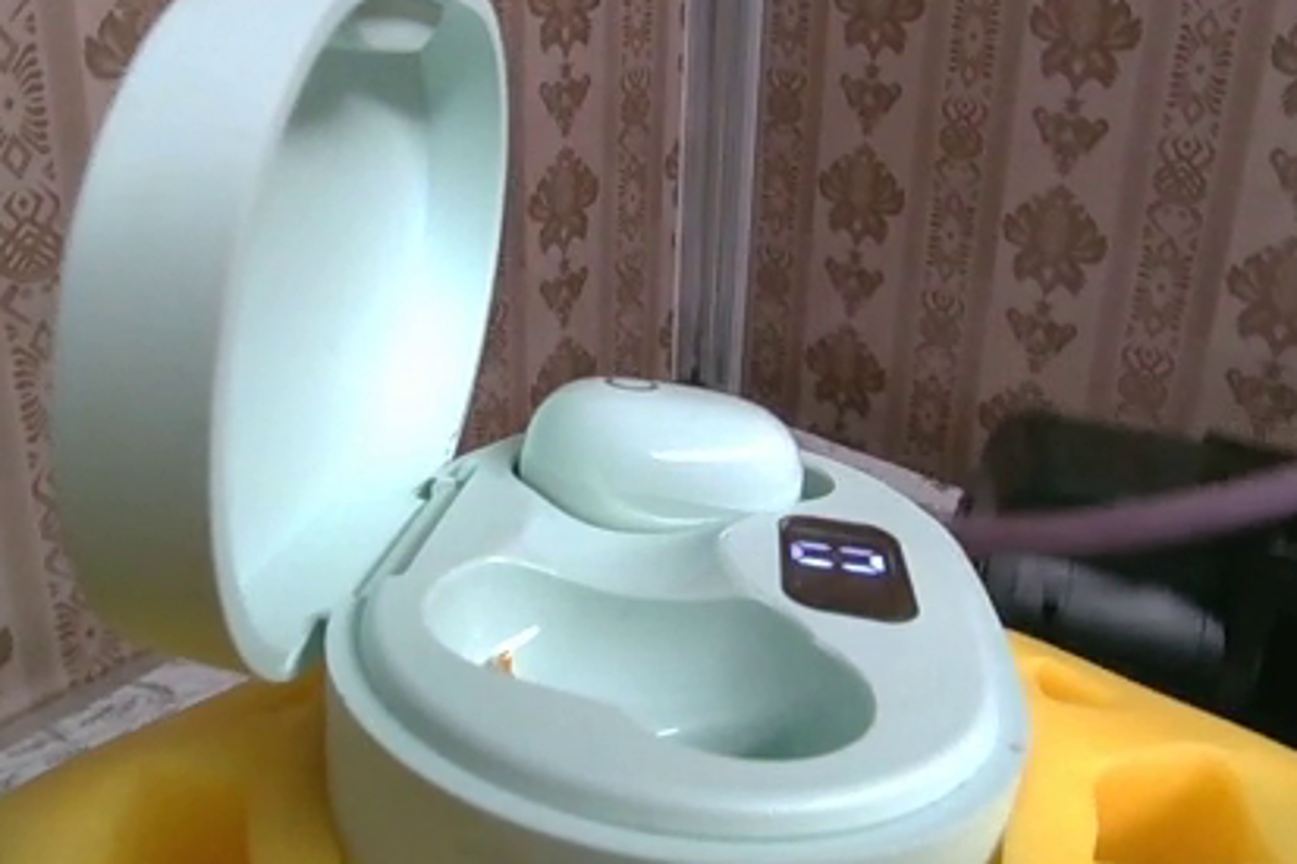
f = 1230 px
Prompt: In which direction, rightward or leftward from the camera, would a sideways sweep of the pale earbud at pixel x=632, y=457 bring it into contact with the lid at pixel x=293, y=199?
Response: leftward

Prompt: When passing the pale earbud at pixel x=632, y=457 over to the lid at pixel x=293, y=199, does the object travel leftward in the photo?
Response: yes

